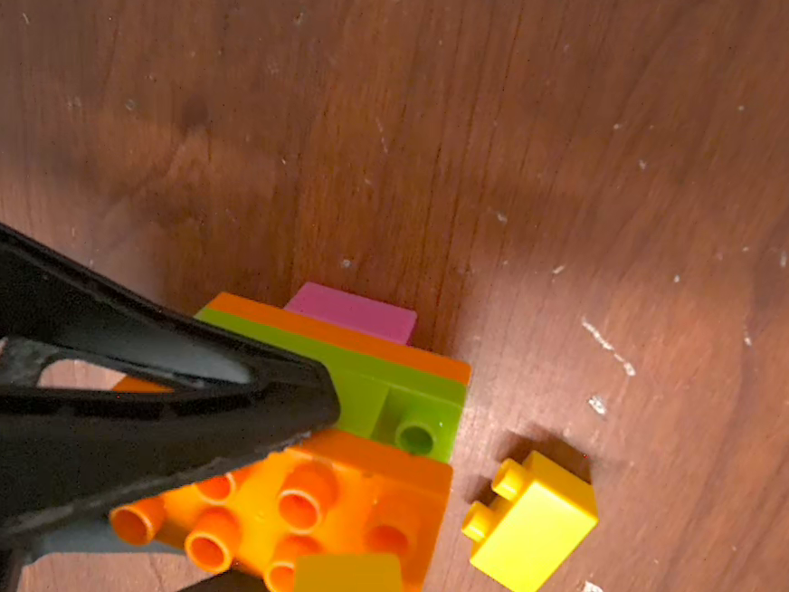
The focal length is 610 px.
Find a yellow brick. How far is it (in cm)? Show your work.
Location: (538, 521)
Edges: (490, 576), (565, 471)
Apparent span = sqrt((565 - 490)^2 + (576 - 471)^2) = 129 px
Real span ≈ 3.4 cm
Distance = focal length * real span / apparent span = 610 * 3.4 / 129 = 16.1 cm
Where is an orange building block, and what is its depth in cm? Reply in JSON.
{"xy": [339, 495], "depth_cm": 11.5}
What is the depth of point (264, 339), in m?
0.13
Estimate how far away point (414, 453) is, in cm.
12.5
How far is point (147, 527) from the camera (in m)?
0.12
